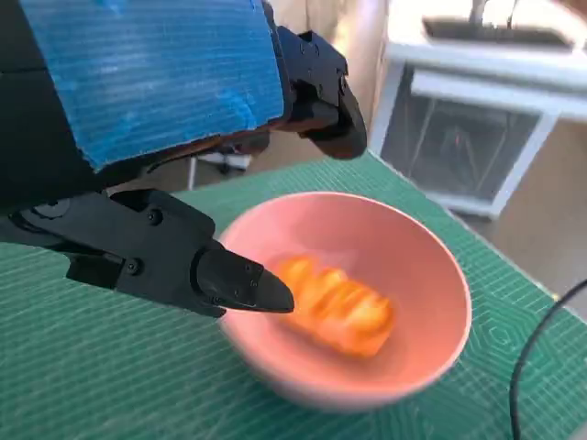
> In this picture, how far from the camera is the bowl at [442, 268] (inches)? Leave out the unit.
11.6
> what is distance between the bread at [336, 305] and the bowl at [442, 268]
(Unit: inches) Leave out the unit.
3.7
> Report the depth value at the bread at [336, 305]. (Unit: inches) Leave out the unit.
11.4
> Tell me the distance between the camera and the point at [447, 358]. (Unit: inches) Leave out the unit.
9.0
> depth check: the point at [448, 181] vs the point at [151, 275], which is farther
point at [448, 181]
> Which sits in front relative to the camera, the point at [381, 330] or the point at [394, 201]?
point at [381, 330]
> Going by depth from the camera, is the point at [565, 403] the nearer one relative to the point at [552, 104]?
Yes
